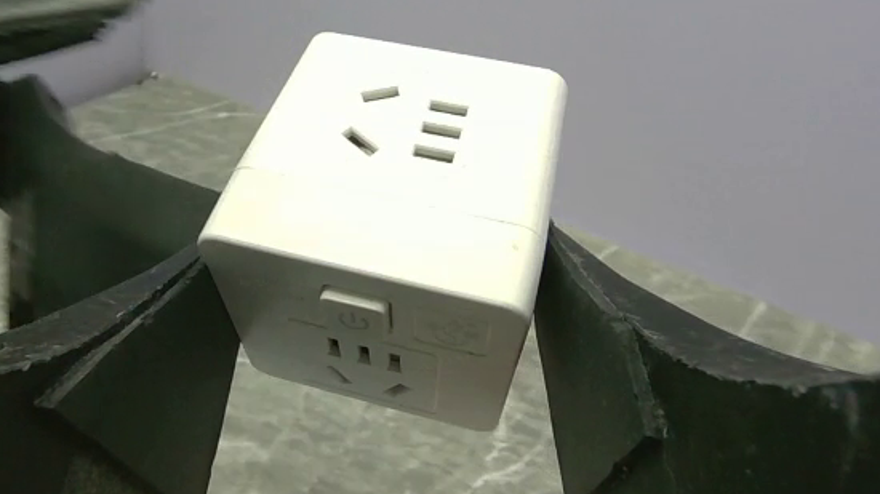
Teleop here, how wide is the white cube adapter so I can set the jaws? In centimetres, please. -> Around 5.7 centimetres.
